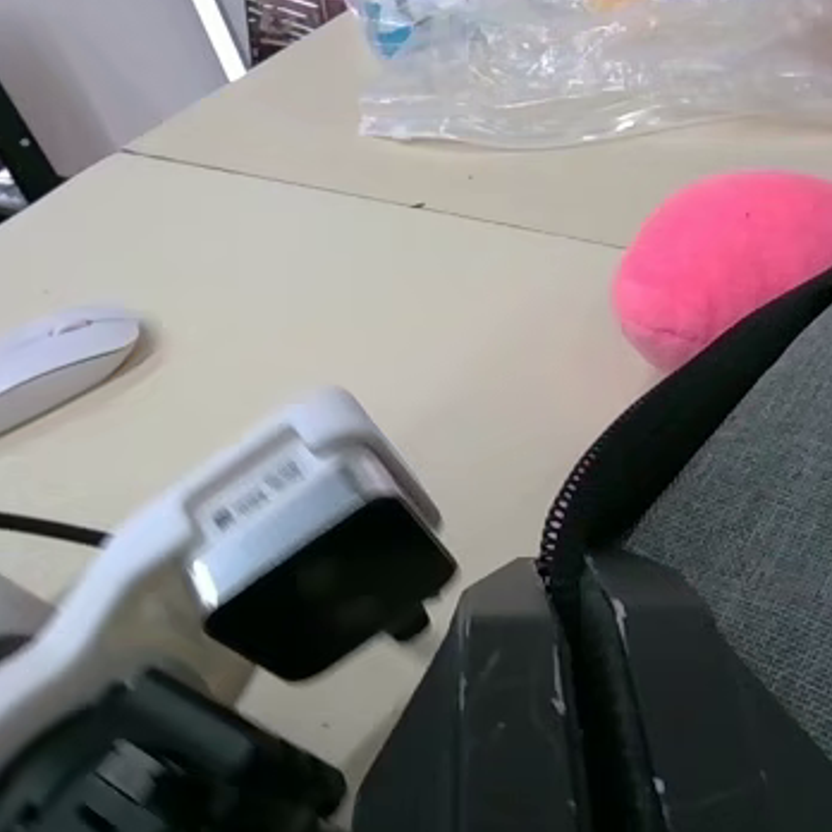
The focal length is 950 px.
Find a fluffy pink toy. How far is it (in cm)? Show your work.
Position in the image: (737, 237)
Edges: (620, 317), (826, 182)
Size in pixels = √((826 - 620)² + (317 - 182)²) = 246 px
Real size ≈ 7.1 cm
Distance from the camera = focal length · real size / size in pixels = 950 · 7.1 / 246 = 27.4 cm
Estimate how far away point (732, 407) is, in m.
0.13
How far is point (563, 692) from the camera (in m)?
0.07
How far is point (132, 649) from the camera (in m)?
0.15
